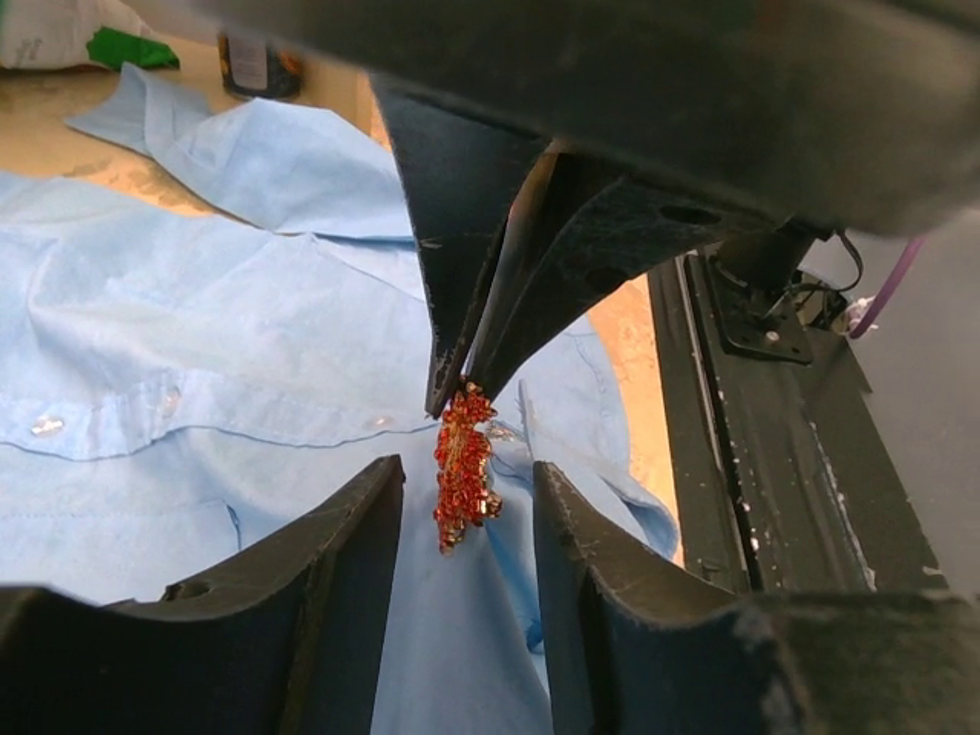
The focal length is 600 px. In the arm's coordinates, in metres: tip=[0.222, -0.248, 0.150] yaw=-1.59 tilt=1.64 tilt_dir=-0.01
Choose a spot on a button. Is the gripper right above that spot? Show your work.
Button: pixel (46, 427)
Where the gripper would land: (466, 470)
Gap right in the image ≈ -0.190 m
Gap up in the image ≈ 0.094 m
Image right, in the arm's axes = (cos(yaw), sin(yaw)) = (cos(-1.59), sin(-1.59)) = (-0.019, -1.000)
Image up, in the arm's axes = (-sin(yaw), cos(yaw)) = (1.000, -0.019)
Move = gap right × image right + gap up × image up = -0.190 × (-0.019, -1.000) + 0.094 × (1.000, -0.019) = (0.098, 0.188) m
New position = tip + move = (0.222, -0.248) + (0.098, 0.188) = (0.320, -0.060) m
Length of the move = √(0.098² + 0.188²) = 0.212 m
Lined up (within 0.02 m)? 0.212 ≥ 0.02, so no
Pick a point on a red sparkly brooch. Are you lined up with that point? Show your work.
Red sparkly brooch: pixel (467, 501)
Where the gripper would land: (466, 470)
Gap right in the image ≈ 0.001 m
Gap up in the image ≈ -0.009 m
Image right, in the arm's axes = (cos(yaw), sin(yaw)) = (cos(-1.59), sin(-1.59)) = (-0.019, -1.000)
Image up, in the arm's axes = (-sin(yaw), cos(yaw)) = (1.000, -0.019)
Move = gap right × image right + gap up × image up = 0.001 × (-0.019, -1.000) + (-0.009) × (1.000, -0.019) = (-0.009, -0.001) m
New position = tip + move = (0.222, -0.248) + (-0.009, -0.001) = (0.213, -0.249) m
Length of the move = √((-0.009)² + (-0.001)²) = 0.009 m
Lined up (within 0.02 m)? 0.009 < 0.02, so yes
